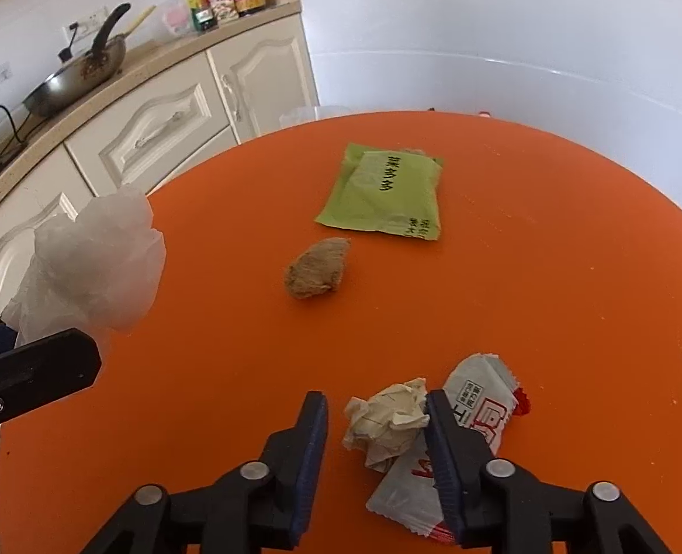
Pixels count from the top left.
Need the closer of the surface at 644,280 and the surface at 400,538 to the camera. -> The surface at 400,538.
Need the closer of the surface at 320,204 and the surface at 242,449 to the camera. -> The surface at 242,449.
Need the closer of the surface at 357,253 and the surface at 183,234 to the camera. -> The surface at 357,253.
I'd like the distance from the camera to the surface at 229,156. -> 32.9 centimeters.
